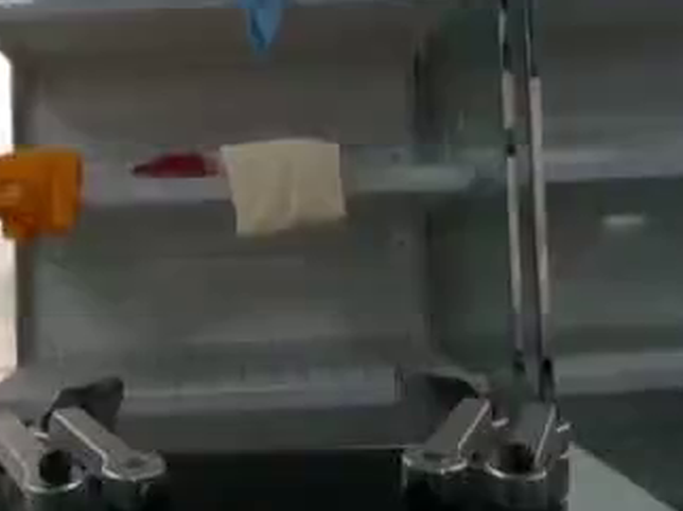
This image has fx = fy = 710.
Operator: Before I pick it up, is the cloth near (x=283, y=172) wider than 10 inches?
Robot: no
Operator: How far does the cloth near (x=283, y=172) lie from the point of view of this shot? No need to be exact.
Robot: 47 inches, roughly.
